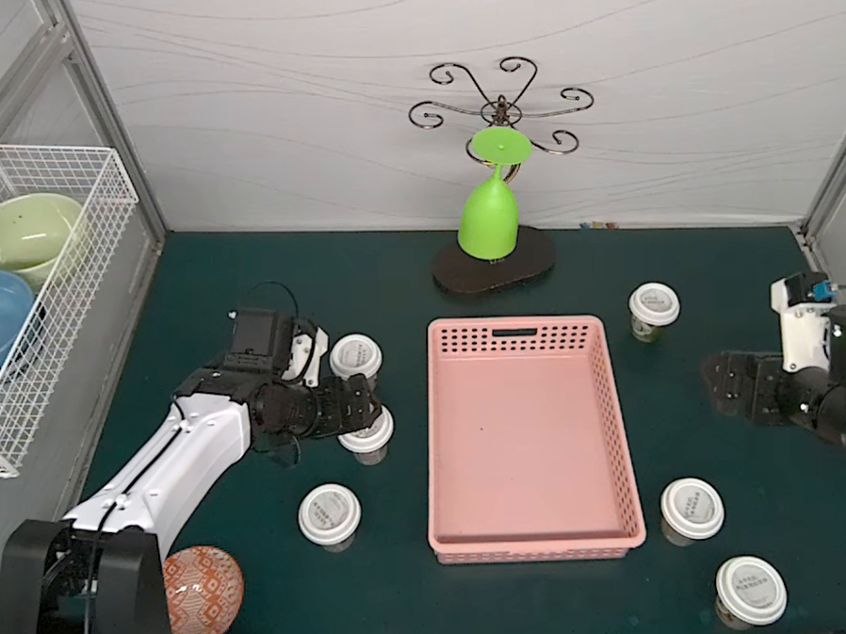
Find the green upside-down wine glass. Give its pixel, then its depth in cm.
(488, 216), 92.4 cm
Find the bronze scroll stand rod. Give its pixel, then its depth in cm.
(509, 118), 93.9 cm
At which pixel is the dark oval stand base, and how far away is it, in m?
(457, 273), 1.170 m
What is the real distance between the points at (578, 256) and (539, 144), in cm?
38.7
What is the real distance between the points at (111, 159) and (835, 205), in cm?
113.4
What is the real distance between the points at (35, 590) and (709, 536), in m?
0.693
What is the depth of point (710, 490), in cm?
84.7
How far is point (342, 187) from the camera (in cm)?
118.5
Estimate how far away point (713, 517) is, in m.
0.826
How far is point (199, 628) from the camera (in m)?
0.801
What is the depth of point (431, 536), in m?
0.802
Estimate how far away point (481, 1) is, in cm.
95.1
